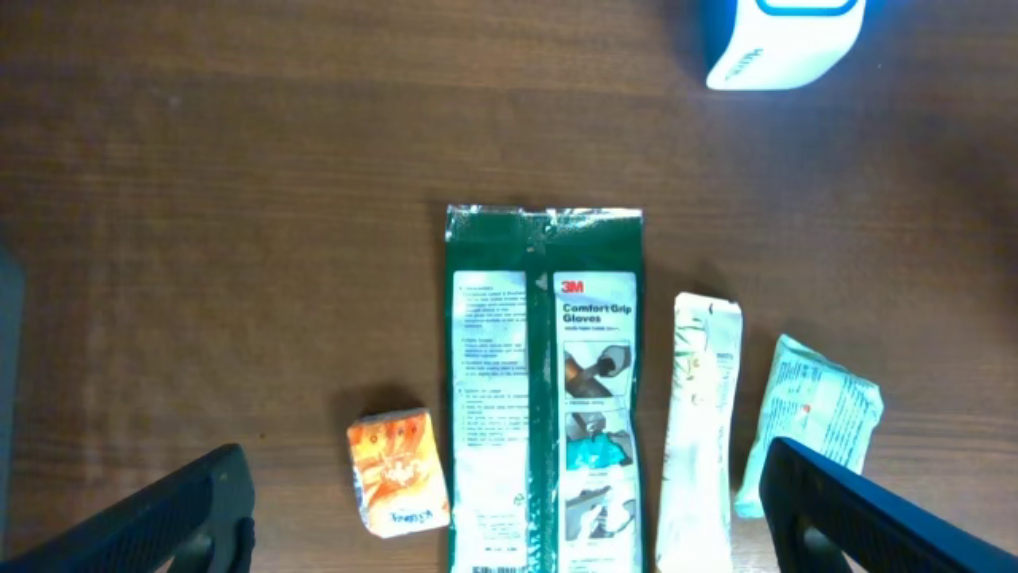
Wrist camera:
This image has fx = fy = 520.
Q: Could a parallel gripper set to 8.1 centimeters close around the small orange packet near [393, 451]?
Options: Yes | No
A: Yes
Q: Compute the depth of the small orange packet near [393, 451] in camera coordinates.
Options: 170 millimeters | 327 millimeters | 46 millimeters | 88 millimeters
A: 327 millimeters
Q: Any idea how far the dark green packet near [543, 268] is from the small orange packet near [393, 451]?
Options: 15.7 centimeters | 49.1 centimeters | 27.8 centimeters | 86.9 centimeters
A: 15.7 centimeters
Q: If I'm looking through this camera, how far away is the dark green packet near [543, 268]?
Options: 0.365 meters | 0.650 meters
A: 0.365 meters
